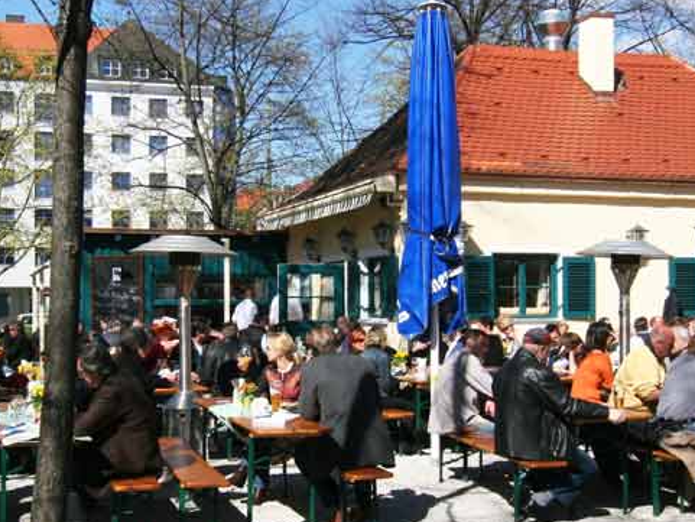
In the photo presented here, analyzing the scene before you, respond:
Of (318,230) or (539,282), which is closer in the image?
(539,282)

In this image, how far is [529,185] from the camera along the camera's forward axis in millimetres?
17552

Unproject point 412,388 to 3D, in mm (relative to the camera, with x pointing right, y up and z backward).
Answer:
(738, -1443, -12332)

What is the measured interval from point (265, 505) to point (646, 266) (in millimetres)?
11161

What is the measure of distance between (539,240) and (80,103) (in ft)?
43.2

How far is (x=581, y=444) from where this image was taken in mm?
11534

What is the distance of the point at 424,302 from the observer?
10.9 m

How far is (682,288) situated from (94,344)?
1297cm

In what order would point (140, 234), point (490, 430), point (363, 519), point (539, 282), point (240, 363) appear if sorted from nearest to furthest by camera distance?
point (363, 519), point (490, 430), point (240, 363), point (539, 282), point (140, 234)

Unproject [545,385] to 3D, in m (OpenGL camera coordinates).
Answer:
(1.46, -0.91, -7.99)

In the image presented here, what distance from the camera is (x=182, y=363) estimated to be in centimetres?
992

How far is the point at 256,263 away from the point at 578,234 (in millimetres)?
7586

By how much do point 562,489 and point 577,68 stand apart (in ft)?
46.4

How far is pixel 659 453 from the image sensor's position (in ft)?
27.9

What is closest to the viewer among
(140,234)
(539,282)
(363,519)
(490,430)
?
(363,519)

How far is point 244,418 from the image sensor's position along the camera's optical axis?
28.6 feet

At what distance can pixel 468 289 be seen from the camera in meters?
17.1

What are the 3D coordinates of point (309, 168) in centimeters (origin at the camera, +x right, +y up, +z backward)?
(-114, 280, -3332)

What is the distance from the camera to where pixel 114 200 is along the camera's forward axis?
59034mm

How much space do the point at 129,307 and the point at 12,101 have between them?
2009cm

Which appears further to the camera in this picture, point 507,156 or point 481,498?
point 507,156

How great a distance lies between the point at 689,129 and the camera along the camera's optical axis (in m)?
19.8
